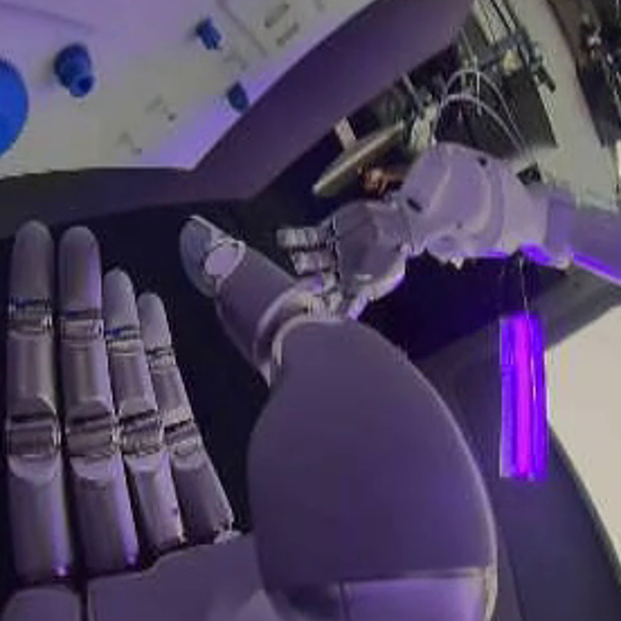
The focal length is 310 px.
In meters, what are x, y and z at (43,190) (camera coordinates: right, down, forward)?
(-0.225, -0.096, 0.190)

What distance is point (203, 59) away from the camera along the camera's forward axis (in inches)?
8.63

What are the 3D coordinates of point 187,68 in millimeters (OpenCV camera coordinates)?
(-93, -168, 215)

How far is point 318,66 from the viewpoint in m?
0.378

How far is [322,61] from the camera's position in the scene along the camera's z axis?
0.373m

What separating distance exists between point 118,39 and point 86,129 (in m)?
0.070

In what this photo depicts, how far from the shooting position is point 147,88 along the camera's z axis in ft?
0.652

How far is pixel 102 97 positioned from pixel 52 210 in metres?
0.124

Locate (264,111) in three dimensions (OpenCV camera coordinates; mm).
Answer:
(-56, -230, 402)

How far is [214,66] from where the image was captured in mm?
237

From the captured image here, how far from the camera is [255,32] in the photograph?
222 mm

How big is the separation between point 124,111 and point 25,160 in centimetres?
8.5

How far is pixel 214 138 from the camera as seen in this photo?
0.360 metres

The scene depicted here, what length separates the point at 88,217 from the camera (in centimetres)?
28.2

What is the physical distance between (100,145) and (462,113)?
3.274ft

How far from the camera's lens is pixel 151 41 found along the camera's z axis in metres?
0.162
